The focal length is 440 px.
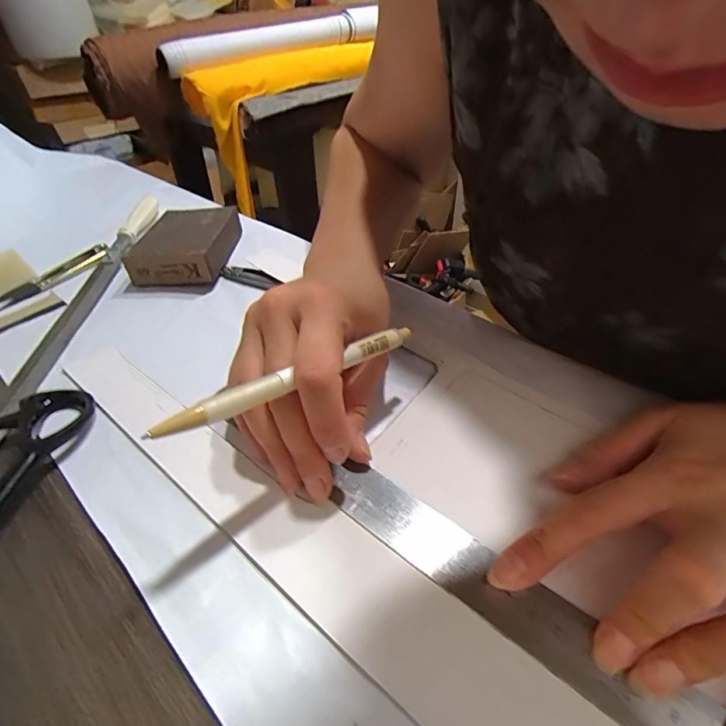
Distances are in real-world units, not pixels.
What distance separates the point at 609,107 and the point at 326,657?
243mm

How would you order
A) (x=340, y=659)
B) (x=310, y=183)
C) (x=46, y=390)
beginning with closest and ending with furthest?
1. (x=340, y=659)
2. (x=46, y=390)
3. (x=310, y=183)

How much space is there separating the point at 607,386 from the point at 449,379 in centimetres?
9.2

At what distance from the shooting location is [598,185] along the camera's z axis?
0.197 meters

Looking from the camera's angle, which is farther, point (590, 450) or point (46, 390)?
point (46, 390)

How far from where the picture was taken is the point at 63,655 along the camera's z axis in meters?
0.165

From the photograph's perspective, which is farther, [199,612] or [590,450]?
[590,450]

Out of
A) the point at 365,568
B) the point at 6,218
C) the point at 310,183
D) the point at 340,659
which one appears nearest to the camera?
the point at 340,659

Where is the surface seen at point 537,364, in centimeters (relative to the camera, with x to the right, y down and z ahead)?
(11.3, 0.1, 28.2)

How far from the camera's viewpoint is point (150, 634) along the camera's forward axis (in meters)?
0.171

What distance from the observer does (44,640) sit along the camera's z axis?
168 mm

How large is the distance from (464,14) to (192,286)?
25.6cm

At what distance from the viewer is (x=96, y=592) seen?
184 millimetres

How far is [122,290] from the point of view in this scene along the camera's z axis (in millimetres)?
358

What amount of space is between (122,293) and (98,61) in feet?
1.945

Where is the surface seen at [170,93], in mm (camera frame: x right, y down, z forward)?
(-359, -501, 810)

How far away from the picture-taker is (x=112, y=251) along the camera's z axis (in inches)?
15.31

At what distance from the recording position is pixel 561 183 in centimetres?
21.0

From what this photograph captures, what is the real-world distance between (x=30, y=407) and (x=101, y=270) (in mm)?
163

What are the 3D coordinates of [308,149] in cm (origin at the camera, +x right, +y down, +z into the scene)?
(-11.9, -46.4, 94.8)

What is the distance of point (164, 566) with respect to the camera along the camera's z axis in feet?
0.615

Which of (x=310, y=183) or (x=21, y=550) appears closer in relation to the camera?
(x=21, y=550)

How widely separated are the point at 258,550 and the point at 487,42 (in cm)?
26.0
